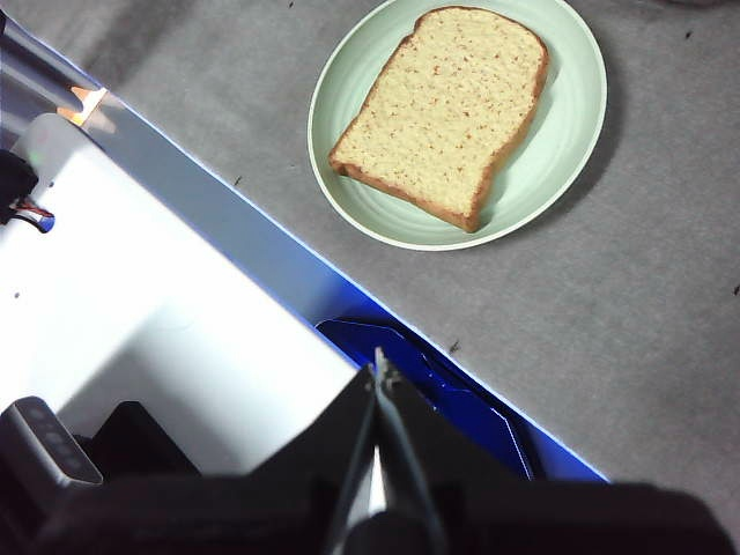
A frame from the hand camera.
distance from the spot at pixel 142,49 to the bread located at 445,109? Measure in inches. Approximately 12.3 in.
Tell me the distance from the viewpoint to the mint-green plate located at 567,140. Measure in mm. I'd say 338 mm.
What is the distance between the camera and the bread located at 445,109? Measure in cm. It's 35.3 cm away.
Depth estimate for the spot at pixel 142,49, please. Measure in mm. About 486 mm from the camera.
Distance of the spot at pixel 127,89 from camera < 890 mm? yes
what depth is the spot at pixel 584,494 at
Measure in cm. Somewhere near 5.7 cm.
